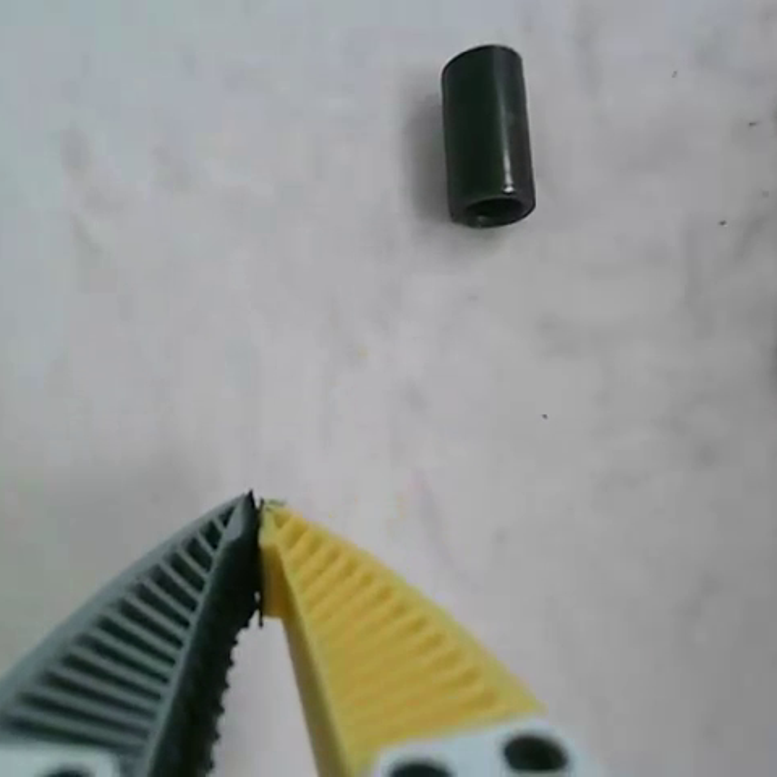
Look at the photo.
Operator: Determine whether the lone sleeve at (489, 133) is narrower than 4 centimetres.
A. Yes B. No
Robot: A
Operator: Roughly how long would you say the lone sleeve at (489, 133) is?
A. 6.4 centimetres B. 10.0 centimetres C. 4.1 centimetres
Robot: C
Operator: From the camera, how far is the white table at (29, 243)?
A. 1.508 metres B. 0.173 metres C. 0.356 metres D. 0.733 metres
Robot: B
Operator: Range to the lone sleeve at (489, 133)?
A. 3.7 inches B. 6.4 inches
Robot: B
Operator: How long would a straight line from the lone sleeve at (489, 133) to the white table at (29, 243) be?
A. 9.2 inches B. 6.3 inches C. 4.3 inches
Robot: C
